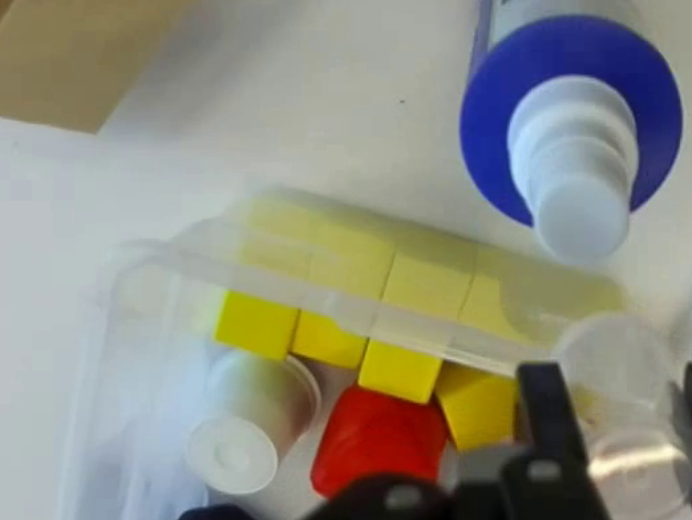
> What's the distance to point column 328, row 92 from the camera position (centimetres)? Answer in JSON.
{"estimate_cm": 37.3}
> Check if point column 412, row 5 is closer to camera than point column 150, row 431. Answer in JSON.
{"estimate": true}
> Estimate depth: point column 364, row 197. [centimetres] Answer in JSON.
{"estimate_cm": 39.1}
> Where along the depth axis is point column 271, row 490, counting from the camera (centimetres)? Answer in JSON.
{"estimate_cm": 45.7}
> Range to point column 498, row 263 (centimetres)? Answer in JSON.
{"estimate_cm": 38.4}
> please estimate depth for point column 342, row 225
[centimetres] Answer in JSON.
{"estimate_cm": 38.4}
